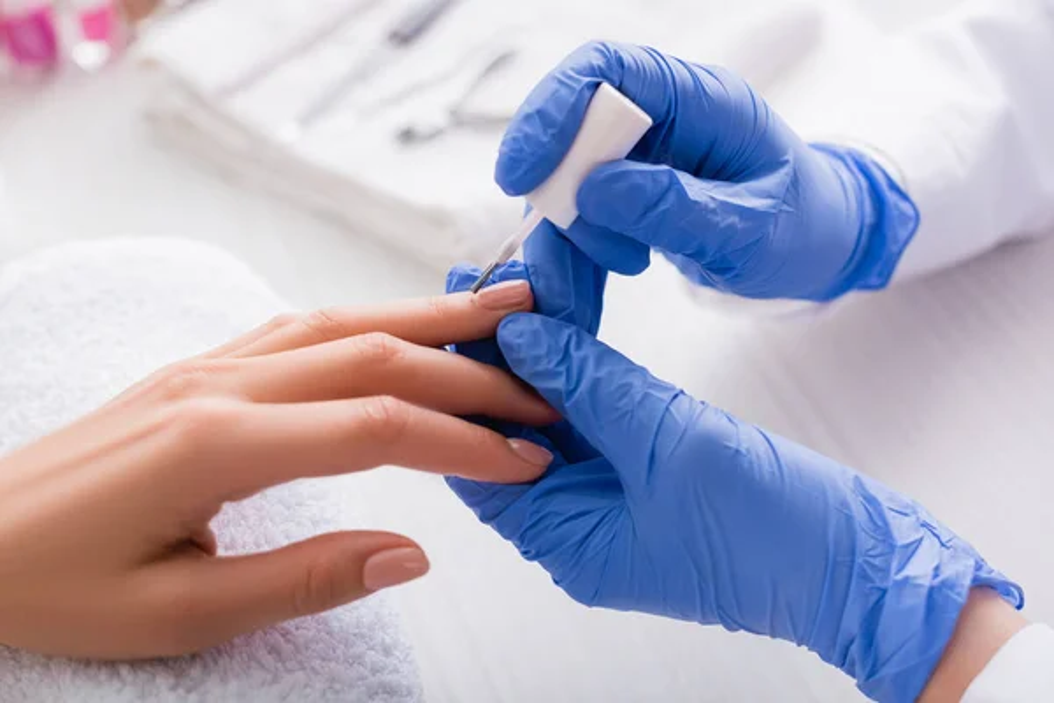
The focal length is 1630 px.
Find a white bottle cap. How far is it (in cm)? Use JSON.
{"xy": [591, 152], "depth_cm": 51.1}
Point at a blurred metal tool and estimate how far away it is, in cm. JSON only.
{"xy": [459, 104], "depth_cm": 73.4}
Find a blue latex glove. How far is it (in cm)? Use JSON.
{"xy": [714, 181], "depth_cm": 56.4}
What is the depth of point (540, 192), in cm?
51.9
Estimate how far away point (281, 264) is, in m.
0.723
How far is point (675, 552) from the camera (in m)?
0.518
